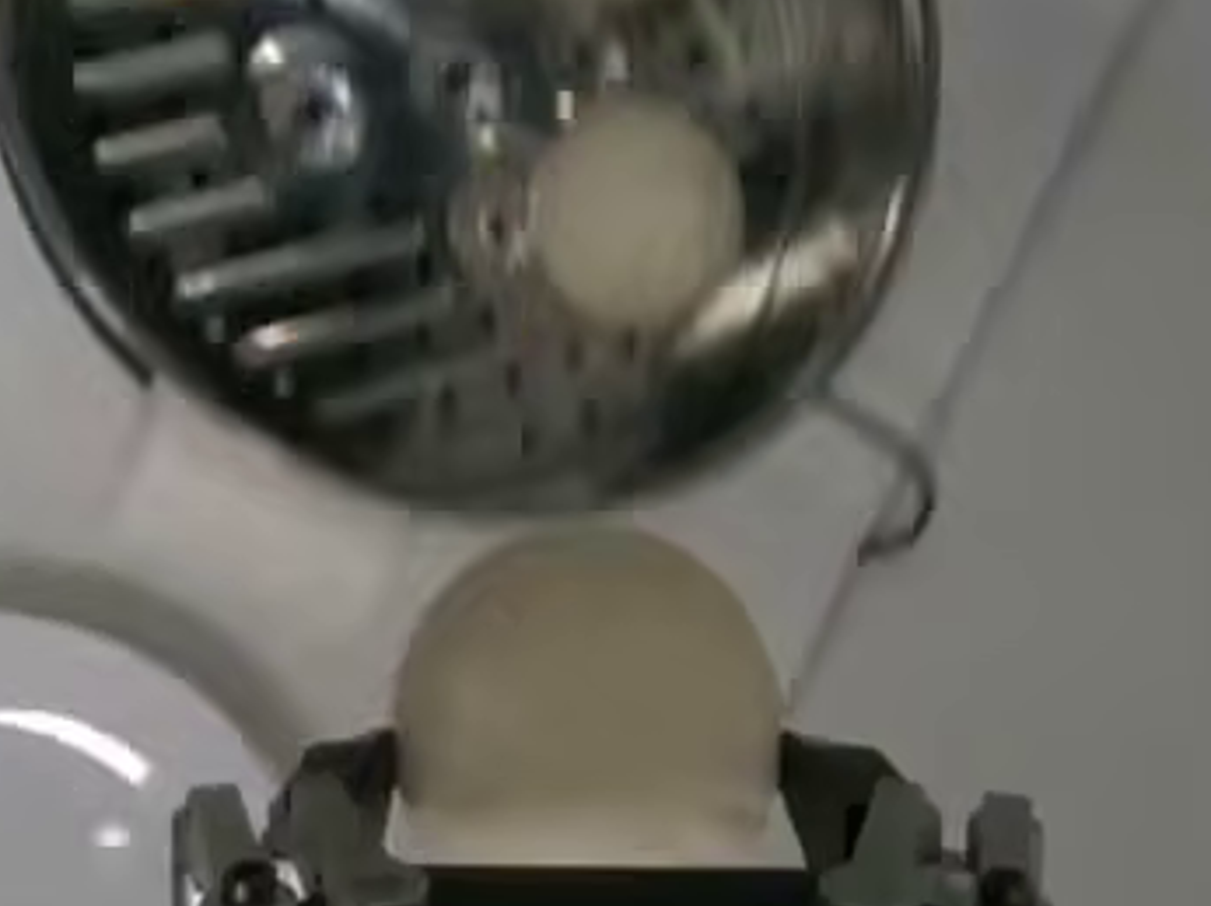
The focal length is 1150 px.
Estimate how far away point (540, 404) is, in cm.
40.3
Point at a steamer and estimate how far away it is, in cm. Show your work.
Location: (456, 159)
Opposite edges: (19, 197), (918, 197)
Span in pixels = 918 - 19 = 899 px
Actual span ~ 27.8 cm
Depth = focal length * actual span / span in pixels = 1150 * 27.8 / 899 = 35.6 cm
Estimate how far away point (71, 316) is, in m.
0.486
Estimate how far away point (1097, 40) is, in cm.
68.3
